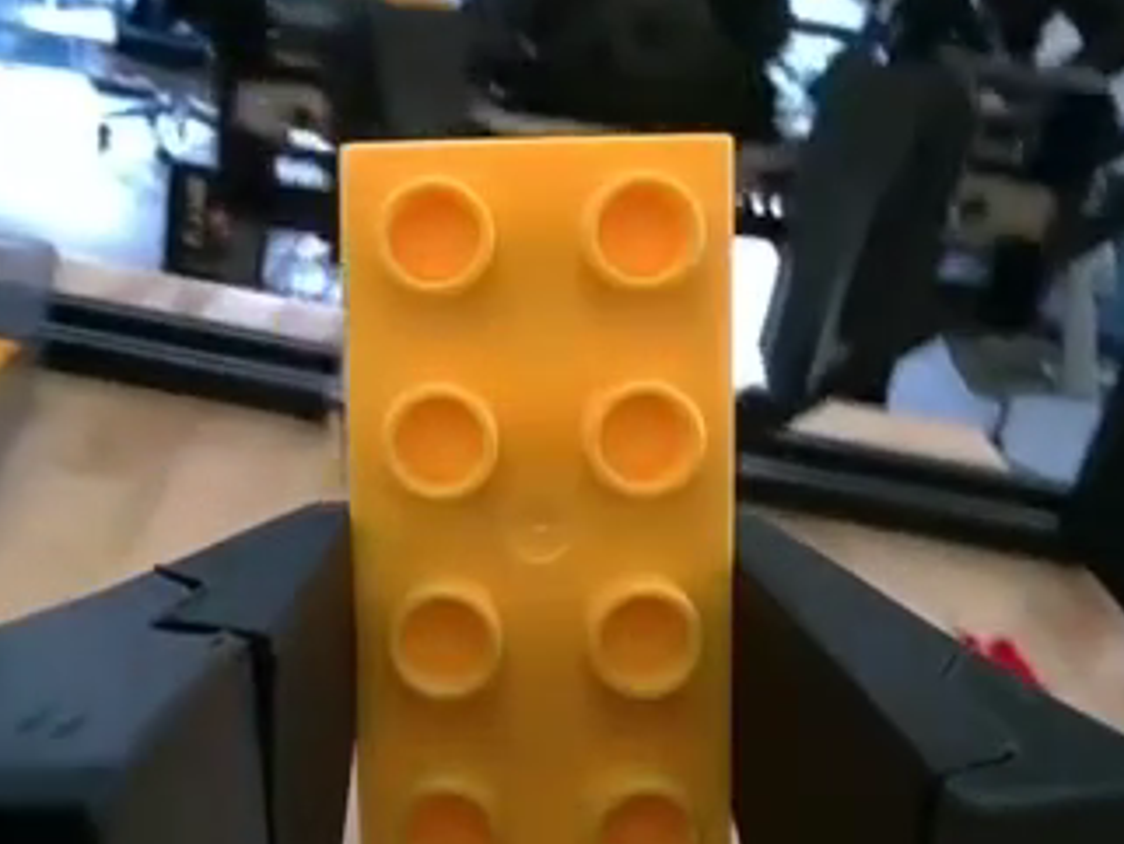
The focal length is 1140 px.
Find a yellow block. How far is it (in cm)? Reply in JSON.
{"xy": [540, 243], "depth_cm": 9.6}
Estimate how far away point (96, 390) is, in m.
0.638
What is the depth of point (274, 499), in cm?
55.5
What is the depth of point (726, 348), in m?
0.095
